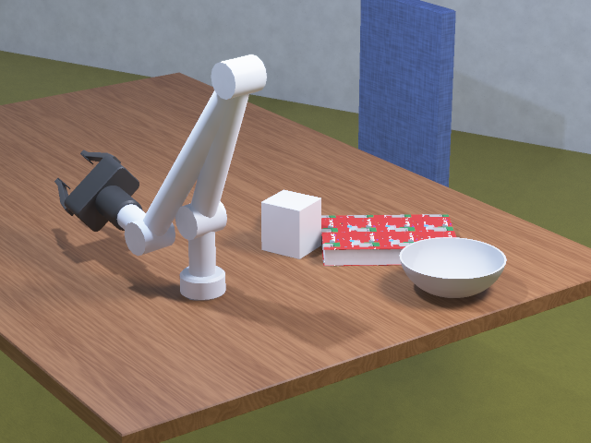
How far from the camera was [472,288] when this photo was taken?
218.2cm

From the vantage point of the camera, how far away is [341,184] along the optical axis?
8.843ft

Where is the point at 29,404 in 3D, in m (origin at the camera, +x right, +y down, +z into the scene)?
(-0.577, 0.397, 3.168)

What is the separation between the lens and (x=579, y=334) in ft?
11.454

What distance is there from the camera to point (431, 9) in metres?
3.539

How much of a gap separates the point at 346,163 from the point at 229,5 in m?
2.581

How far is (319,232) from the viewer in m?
2.405

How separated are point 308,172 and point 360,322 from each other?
0.660 meters

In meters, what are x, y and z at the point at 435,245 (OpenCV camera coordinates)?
(0.221, 0.037, 2.312)

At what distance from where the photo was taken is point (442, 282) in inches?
85.52

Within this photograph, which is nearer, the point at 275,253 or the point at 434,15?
the point at 275,253

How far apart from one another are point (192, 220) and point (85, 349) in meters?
0.254

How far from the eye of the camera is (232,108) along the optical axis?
6.746 ft

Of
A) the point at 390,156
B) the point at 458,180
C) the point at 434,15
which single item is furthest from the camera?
the point at 458,180

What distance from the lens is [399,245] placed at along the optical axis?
2347mm

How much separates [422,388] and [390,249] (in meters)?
0.971

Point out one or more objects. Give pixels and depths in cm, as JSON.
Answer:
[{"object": "bowl", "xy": [452, 264], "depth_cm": 230.7}, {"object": "book", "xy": [377, 237], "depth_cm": 237.6}]

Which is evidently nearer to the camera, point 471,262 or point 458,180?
point 471,262
